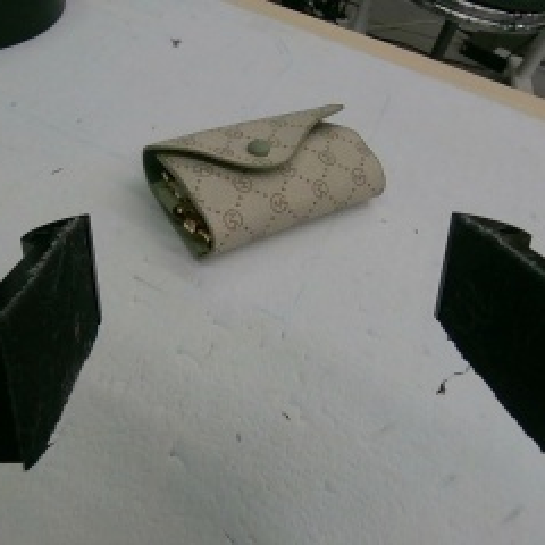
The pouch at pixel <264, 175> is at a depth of 8.6 inches.
